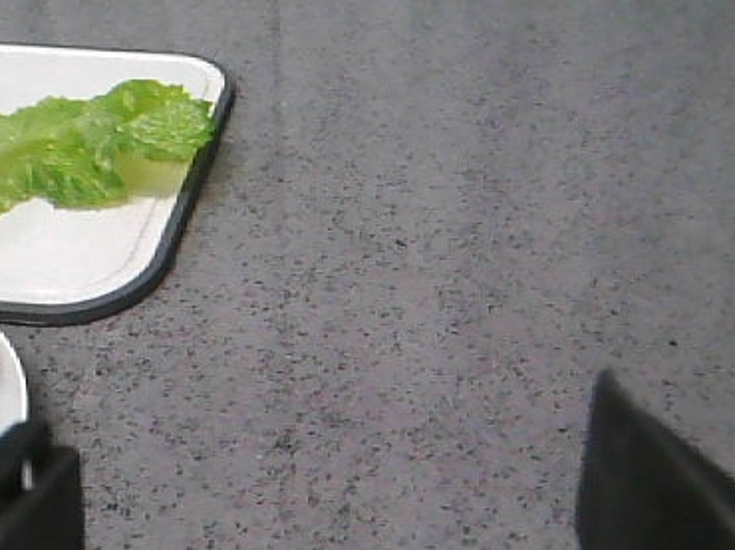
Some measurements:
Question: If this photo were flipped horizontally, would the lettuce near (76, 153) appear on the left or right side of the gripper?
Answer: right

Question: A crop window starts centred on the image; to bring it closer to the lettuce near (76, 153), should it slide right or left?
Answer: left

